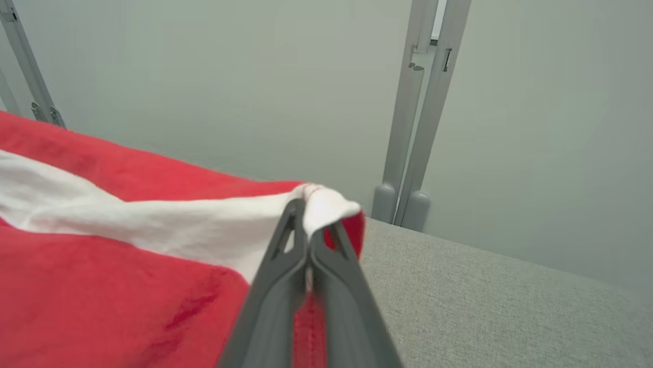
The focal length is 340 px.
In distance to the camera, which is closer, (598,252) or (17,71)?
(598,252)

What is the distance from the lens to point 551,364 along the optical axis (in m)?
0.276

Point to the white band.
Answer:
(80, 209)

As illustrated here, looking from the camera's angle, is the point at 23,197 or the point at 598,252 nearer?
the point at 23,197

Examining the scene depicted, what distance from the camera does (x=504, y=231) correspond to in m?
0.652

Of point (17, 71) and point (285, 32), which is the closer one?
point (285, 32)

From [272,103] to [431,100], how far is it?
300 mm

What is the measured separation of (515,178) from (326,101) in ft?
1.132

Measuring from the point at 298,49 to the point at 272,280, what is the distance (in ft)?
1.931

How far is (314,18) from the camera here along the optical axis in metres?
0.564

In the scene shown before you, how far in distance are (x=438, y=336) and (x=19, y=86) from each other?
1130 millimetres

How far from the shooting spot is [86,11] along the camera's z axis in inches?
28.03

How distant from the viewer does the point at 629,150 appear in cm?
50.9

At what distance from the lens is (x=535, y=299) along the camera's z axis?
1.097ft

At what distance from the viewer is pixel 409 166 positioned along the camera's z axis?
65.6cm

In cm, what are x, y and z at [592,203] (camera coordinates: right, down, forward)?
(41.6, 3.0, 56.7)

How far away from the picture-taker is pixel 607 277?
0.620 metres

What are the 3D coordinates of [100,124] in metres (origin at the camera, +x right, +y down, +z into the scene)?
(-0.631, -0.167, 0.905)
